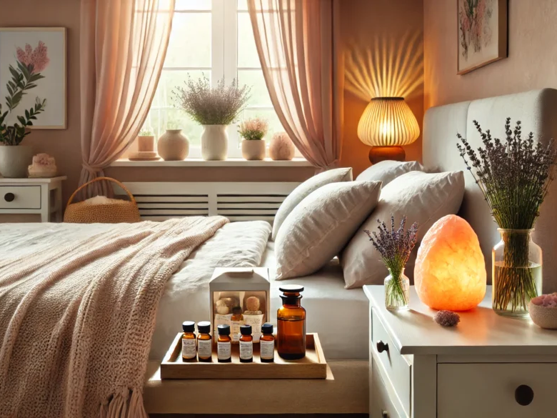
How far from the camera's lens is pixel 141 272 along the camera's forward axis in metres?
2.09

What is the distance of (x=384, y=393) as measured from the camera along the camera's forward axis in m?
1.67

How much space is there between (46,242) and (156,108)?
7.08 ft

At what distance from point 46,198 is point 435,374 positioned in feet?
11.7

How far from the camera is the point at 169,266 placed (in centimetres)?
218

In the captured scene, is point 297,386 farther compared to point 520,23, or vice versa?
point 520,23

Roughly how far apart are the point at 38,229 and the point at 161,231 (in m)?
0.67

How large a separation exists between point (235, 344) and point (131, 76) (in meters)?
3.19

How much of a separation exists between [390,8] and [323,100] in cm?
82

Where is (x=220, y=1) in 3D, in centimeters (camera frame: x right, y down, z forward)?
(-40, -144, 468)

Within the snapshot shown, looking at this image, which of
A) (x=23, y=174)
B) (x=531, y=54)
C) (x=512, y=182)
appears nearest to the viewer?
(x=512, y=182)

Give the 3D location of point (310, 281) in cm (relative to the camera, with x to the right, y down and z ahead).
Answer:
(11, 24, 220)

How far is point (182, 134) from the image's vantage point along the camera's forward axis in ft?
15.1

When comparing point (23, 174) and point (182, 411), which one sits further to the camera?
point (23, 174)

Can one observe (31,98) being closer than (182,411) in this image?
No

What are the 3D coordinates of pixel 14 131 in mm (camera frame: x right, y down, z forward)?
(-1729, -511, 4479)

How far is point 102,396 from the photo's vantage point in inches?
71.6

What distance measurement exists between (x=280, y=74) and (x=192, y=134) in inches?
31.9

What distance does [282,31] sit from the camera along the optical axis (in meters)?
4.45

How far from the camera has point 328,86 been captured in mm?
4454

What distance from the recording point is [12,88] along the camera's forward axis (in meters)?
4.64

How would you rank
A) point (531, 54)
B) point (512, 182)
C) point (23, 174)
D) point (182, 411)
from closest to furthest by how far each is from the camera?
point (512, 182)
point (182, 411)
point (531, 54)
point (23, 174)

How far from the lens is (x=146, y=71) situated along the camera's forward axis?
455 centimetres
